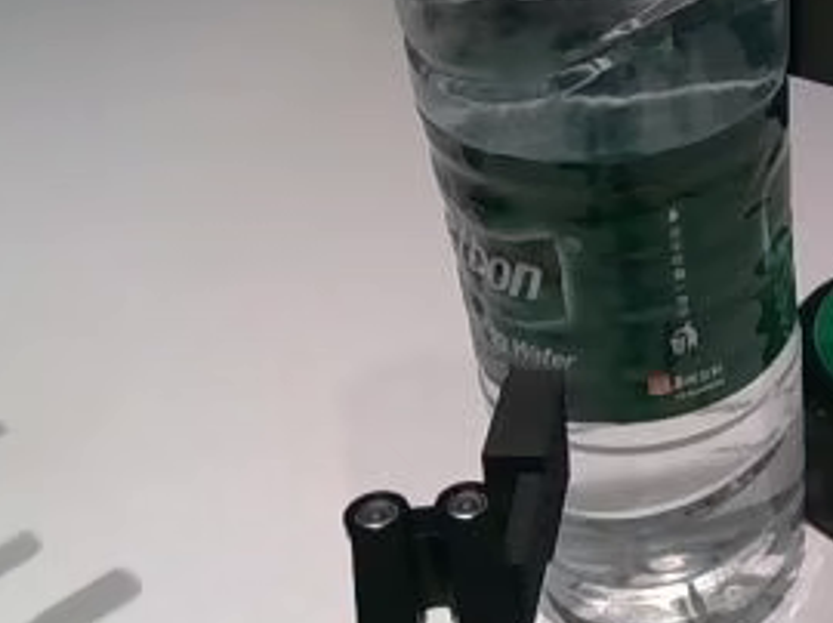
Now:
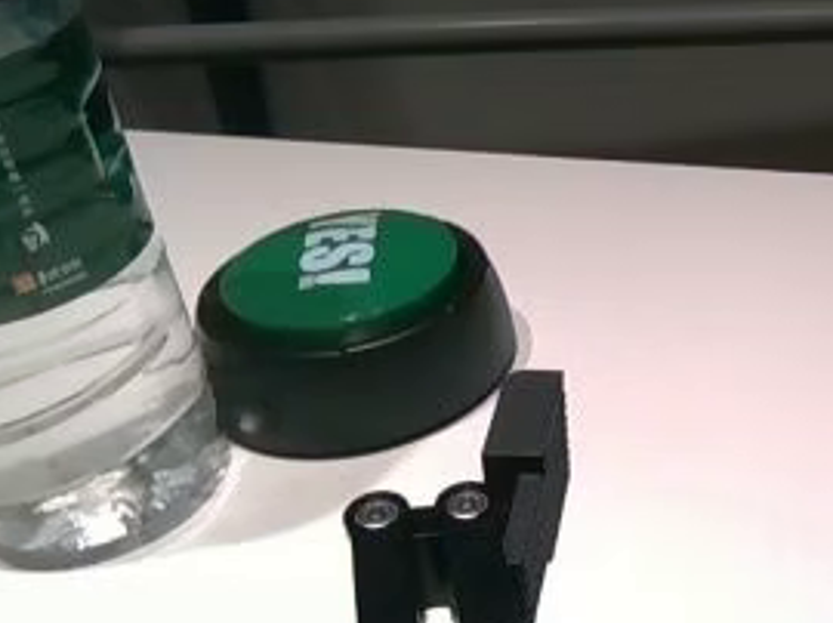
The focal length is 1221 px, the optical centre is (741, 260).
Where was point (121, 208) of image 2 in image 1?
[772, 300]
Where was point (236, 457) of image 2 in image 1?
[807, 550]
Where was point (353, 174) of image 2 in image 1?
out of view
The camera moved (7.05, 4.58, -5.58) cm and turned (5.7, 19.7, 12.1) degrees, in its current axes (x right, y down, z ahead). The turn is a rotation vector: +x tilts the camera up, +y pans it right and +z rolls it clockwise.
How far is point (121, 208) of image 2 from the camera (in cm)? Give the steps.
Match in image 1: (772, 300)
Lens distortion: small
Without the rotation = (772, 300) rotated by (-5.7, -19.7, -12.1) degrees = (362, 466)
Shift in y = 466 - 208 = 258 px
Pixels from centre = 466 - 260 = 206 px
Depth = (focal length * move down - pixels from centre * move ahead) / shift = (1221 * 4.58 - 206 * (-5.58)) / 258 = (5592.18 - (-1149.48)) / 258 = 6741.66 / 258 = 26.1 cm
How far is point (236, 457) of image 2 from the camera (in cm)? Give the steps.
Match in image 1: (807, 550)
Lens distortion: small
Without the rotation = (807, 550) rotated by (-5.7, -19.7, -12.1) degrees = (454, 719)
Shift in y = 719 - 457 = 262 px
Pixels from centre = 719 - 260 = 459 px
Depth = (focal length * move down - pixels from centre * move ahead) / shift = (1221 * 4.58 - 459 * (-5.58)) / 262 = (5592.18 - (-2561.22)) / 262 = 8153.4 / 262 = 31.1 cm
